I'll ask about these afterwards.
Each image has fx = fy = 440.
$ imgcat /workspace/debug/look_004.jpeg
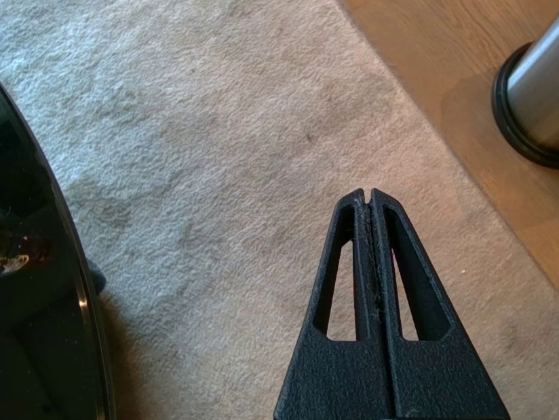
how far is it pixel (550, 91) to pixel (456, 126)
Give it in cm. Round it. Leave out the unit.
16
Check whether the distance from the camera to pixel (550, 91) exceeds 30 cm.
yes
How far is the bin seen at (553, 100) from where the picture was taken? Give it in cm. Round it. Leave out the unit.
60
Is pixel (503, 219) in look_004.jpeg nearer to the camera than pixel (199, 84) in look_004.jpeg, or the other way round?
pixel (503, 219) in look_004.jpeg
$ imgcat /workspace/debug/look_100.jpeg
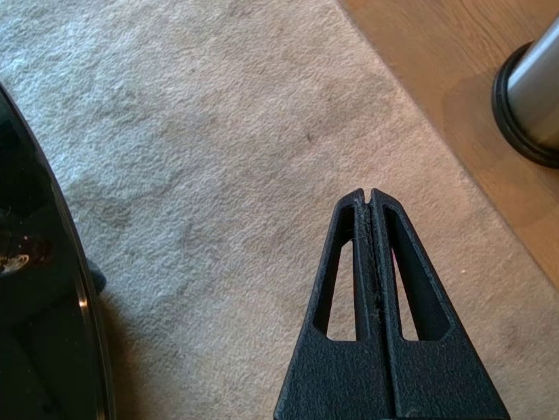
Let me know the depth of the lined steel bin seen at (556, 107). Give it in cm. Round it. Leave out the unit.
61
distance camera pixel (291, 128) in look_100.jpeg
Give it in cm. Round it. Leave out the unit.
75
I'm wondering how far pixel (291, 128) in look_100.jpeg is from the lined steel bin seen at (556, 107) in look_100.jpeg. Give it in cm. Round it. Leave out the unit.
41
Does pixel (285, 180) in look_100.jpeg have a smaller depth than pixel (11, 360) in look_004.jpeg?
no
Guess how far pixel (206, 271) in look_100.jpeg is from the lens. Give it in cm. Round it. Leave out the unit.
71
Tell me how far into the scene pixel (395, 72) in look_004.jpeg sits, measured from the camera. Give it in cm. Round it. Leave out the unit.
76
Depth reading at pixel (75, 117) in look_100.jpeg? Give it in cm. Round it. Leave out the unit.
80
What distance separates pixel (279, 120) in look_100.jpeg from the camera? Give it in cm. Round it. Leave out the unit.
76
